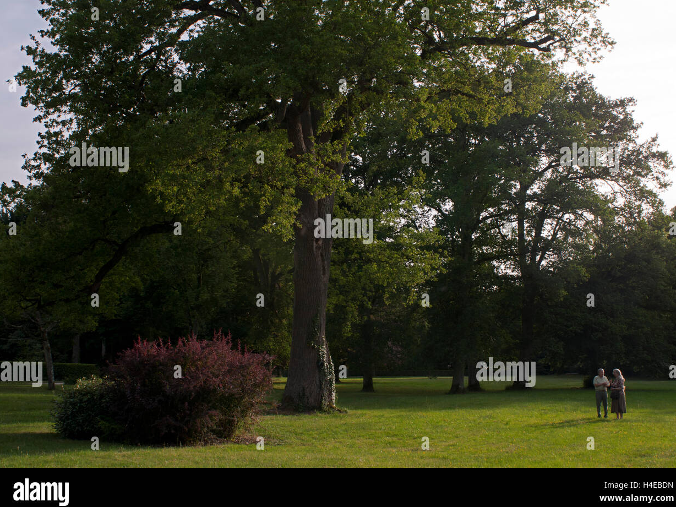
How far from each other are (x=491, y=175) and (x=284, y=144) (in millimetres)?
19115

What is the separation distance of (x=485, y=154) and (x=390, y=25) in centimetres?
1967

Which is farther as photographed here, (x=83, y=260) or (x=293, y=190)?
(x=83, y=260)

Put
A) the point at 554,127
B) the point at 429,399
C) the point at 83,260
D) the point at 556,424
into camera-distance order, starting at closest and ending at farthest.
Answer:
1. the point at 556,424
2. the point at 83,260
3. the point at 429,399
4. the point at 554,127

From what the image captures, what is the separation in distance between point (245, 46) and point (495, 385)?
1634 inches

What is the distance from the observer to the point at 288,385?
22336mm

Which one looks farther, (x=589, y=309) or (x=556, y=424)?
(x=589, y=309)

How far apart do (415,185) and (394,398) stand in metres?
12.8

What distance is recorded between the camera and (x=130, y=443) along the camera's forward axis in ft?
44.2

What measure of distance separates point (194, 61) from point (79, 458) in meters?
13.6

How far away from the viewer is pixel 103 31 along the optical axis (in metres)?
19.4

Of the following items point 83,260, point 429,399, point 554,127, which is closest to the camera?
point 83,260

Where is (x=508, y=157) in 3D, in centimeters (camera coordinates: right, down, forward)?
(1041, -583, 3786)

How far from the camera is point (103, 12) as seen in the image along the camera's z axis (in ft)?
63.9

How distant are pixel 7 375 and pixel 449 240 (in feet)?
101

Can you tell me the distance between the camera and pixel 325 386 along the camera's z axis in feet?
73.5

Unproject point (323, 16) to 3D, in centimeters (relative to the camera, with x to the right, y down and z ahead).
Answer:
(-44, -738, 1939)

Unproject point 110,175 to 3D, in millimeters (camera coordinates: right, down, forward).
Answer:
(-8414, -2889, 23112)

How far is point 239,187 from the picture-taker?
20189mm

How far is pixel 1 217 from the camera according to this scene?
2045 inches

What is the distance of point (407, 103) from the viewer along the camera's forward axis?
21458mm

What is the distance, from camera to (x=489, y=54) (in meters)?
22.2

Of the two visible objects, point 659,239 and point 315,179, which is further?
point 659,239
